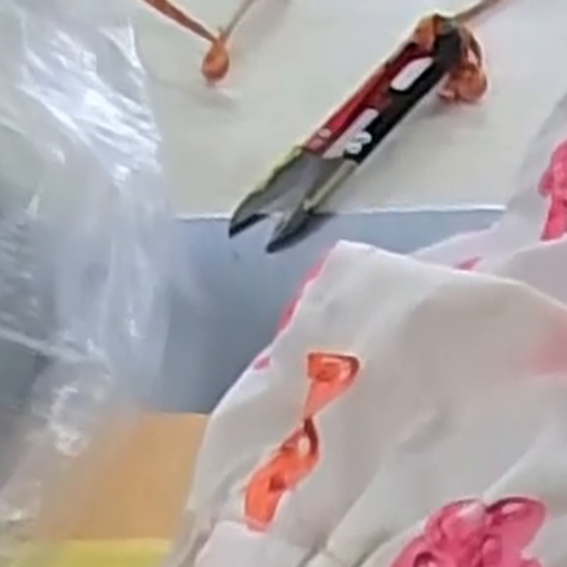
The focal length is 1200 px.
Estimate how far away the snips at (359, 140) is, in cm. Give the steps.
Opposite edges: (231, 236), (451, 19)
True size: about 9.2 cm
Size in pixels = sqrt((451 - 231)^2 + (236 - 19)^2) = 309 px
Distance = focal length * true size / size in pixels = 1200 * 9.2 / 309 = 35.7 cm
